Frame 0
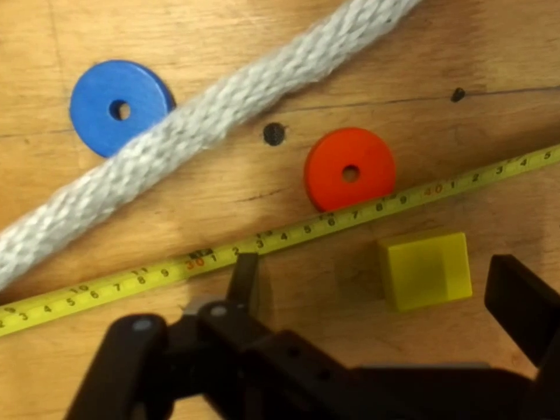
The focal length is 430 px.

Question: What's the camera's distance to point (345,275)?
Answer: 18.6 centimeters.

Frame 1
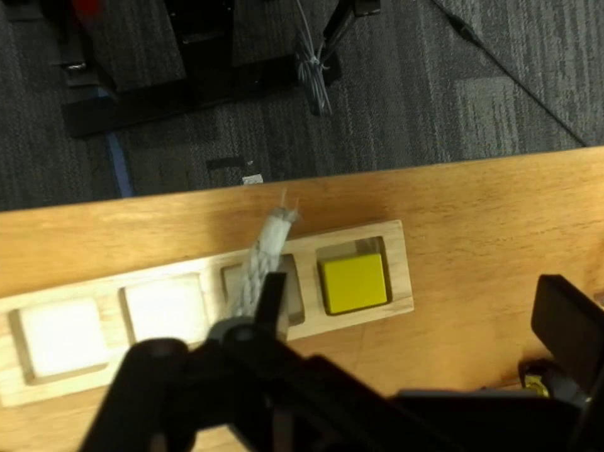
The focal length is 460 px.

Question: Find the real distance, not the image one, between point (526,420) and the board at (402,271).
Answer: 17.0 centimeters.

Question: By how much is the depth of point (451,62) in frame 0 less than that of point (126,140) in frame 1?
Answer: 91.9 centimeters.

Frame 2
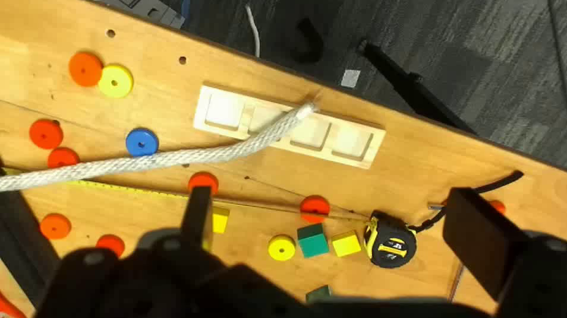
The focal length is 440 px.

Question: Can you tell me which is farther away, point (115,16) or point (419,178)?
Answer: Point (419,178).

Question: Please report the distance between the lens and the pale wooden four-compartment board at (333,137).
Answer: 51.1 centimeters.

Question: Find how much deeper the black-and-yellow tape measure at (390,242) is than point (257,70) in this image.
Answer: 8.1 centimeters.

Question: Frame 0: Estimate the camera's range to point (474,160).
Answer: 17.9 centimeters.

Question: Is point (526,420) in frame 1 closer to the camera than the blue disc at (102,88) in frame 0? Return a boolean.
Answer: True

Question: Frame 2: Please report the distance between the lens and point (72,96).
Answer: 47.9 centimeters.

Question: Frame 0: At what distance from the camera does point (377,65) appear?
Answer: 17.2 centimeters.

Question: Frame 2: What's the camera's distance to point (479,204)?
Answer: 14.6 centimeters.

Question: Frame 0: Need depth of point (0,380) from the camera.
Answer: 19.1 centimeters.

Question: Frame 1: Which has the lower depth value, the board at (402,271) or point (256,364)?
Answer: Point (256,364).

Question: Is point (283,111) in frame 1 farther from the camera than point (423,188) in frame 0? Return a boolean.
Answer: True

